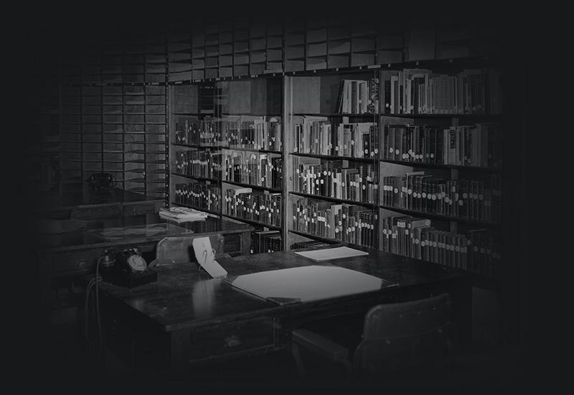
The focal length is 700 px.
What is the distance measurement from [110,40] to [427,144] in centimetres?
488

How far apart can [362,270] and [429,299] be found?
79 centimetres

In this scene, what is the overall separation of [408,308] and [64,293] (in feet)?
11.5

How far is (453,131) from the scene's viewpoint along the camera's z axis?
4.57 meters

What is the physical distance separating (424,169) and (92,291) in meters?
2.88

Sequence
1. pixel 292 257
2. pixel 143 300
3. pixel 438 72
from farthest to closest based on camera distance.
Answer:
pixel 438 72 > pixel 292 257 > pixel 143 300

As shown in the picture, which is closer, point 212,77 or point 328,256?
point 328,256

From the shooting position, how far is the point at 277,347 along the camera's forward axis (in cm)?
287

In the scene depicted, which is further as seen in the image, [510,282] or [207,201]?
[207,201]

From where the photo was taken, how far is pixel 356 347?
2947 mm

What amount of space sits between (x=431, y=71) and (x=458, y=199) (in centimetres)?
102

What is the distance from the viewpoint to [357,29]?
5.37 meters

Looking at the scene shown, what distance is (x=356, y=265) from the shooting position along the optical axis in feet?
11.8

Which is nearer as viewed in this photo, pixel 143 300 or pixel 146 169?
pixel 143 300

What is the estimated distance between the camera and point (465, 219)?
452 cm

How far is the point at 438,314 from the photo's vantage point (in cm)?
276

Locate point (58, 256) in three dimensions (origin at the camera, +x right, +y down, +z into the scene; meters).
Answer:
(-1.33, 0.34, 4.06)

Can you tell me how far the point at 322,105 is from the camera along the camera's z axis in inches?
235

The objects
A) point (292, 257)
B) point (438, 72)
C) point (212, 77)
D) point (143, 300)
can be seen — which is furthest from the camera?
point (212, 77)

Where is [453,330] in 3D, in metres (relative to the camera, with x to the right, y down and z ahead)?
(0.86, 0.68, 3.60)

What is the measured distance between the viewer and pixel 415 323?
269 centimetres

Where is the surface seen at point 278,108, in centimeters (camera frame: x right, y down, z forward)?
(-8, -78, 614)

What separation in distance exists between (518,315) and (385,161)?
1.65 metres
